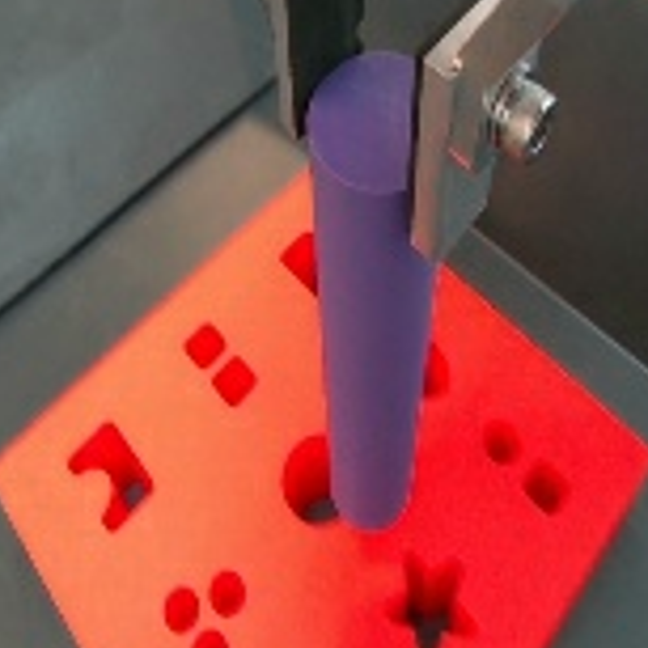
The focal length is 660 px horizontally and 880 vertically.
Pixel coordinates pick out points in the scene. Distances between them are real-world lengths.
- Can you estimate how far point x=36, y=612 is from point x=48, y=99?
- 9.9 inches
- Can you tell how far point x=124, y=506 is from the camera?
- 13.0 inches
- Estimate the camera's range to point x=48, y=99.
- 17.6 inches
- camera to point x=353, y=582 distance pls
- 11.4 inches
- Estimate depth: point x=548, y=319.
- 16.0 inches
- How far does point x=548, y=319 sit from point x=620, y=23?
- 5.4 inches
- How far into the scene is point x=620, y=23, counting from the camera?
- 12.9 inches
